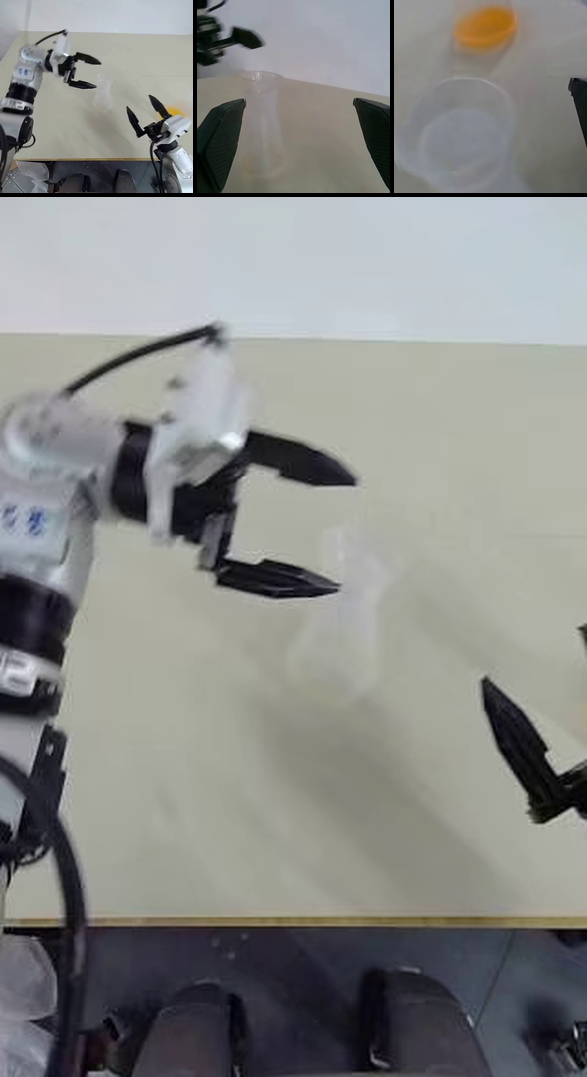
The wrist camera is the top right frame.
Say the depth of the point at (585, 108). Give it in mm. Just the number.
98
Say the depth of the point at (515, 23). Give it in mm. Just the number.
410
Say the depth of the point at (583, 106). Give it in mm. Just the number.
99
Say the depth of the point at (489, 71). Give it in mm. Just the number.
356
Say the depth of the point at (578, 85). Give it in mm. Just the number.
104
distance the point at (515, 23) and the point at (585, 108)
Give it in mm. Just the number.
330
